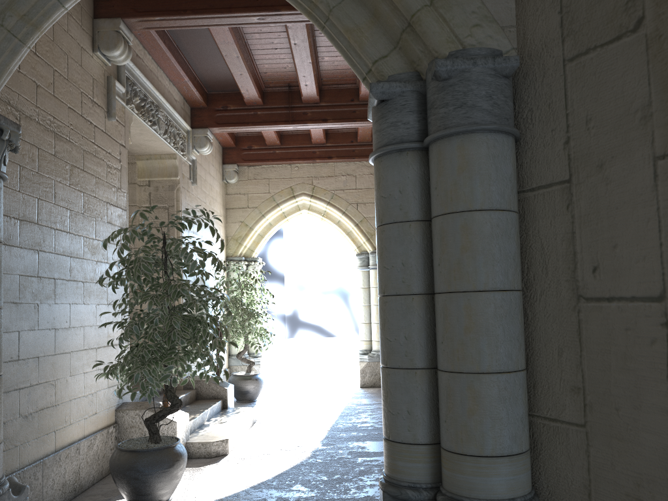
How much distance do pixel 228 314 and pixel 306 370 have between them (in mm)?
6772

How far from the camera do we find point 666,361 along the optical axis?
4.50ft

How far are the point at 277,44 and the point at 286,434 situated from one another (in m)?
3.33

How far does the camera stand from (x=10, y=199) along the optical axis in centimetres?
275

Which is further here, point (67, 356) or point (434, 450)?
point (67, 356)

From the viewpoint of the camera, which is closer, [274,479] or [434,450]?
[434,450]

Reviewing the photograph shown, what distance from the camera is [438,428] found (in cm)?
179

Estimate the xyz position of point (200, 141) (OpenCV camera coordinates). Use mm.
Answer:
(-1382, -1404, 5985)

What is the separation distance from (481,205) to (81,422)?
2796mm

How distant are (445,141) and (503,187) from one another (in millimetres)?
217

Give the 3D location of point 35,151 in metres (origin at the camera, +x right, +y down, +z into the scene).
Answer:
(-1.55, -0.65, 2.99)

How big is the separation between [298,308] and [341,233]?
207 cm

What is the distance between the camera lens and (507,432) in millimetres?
1625

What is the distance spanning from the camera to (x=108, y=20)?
147 inches

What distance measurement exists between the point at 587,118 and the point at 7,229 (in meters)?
2.52

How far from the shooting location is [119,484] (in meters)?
3.01

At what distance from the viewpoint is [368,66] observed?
1916 millimetres

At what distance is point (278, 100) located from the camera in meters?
6.00

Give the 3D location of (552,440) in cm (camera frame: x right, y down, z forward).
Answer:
(63, 47, 168)

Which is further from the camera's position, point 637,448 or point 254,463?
point 254,463

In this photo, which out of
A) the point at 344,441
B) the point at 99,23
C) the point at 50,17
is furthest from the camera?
the point at 344,441

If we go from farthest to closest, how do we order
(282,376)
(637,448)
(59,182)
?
1. (282,376)
2. (59,182)
3. (637,448)

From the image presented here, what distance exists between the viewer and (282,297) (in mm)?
9387
